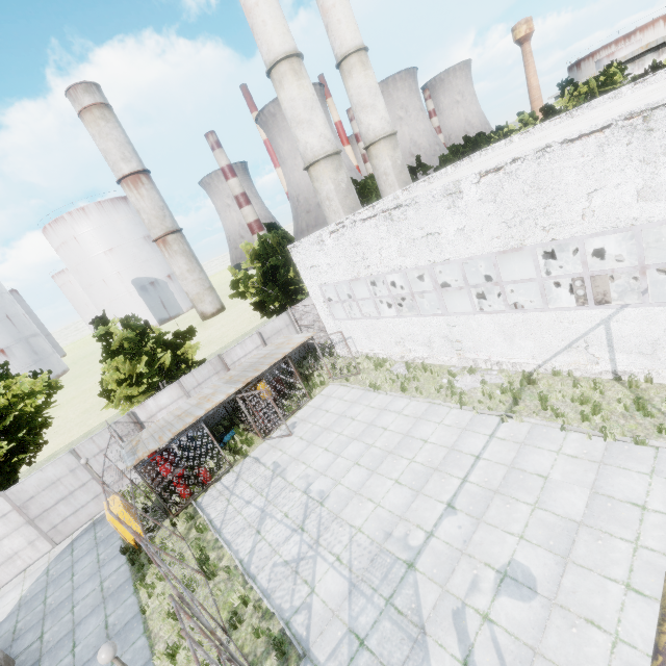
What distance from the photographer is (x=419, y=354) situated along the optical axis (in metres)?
17.3

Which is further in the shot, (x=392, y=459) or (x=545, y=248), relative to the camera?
(x=545, y=248)

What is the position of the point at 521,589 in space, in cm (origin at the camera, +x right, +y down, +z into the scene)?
(411, 559, 725)

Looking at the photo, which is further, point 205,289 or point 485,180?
point 205,289

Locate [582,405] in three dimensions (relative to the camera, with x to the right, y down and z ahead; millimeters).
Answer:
(8192, 2377, 10945)

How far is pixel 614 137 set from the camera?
27.4 ft

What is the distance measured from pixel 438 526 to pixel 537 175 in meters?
10.6

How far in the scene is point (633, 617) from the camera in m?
6.23

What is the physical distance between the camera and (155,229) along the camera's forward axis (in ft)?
196

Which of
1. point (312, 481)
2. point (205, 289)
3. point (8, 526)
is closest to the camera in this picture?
point (312, 481)

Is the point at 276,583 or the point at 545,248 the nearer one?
the point at 276,583

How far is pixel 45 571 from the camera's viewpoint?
15.0 metres

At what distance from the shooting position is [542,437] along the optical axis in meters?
10.5

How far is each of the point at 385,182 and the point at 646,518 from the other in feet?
88.1

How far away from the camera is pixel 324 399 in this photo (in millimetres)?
18422

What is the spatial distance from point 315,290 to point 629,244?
1871cm

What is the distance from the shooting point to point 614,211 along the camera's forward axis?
9086 mm

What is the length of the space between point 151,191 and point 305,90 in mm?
48484

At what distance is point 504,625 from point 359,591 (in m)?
3.43

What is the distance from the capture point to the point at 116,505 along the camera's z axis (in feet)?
44.1

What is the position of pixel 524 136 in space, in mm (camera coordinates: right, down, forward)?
(17882, -18270, 31016)

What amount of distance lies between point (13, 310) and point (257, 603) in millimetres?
102991

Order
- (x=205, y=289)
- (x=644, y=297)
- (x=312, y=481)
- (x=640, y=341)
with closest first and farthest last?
(x=644, y=297), (x=640, y=341), (x=312, y=481), (x=205, y=289)
